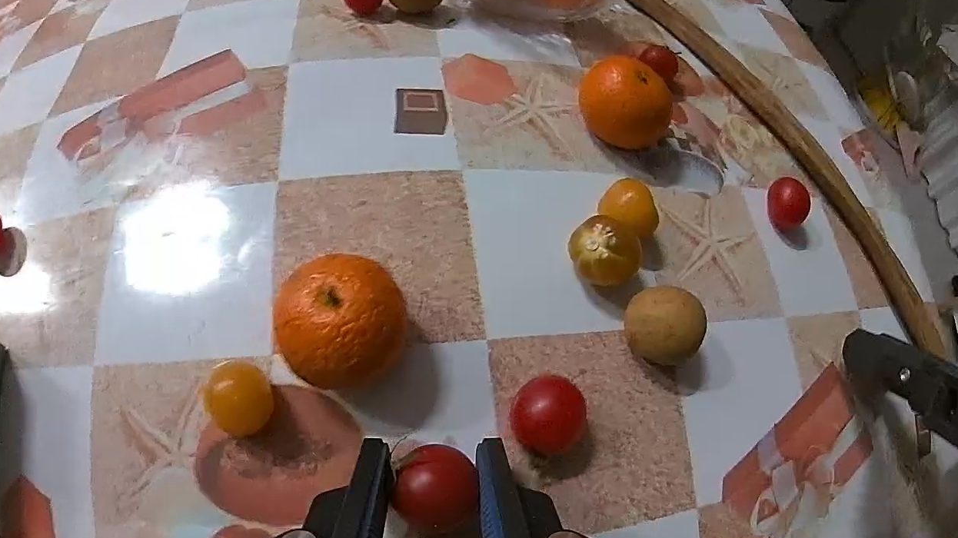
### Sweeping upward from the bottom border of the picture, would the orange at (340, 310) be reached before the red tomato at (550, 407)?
no

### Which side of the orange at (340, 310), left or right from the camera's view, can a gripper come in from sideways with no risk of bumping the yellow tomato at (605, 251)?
left

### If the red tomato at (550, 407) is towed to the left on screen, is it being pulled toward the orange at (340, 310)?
yes

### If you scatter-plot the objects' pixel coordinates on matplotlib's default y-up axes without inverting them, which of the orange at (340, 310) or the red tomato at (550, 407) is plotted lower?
the orange

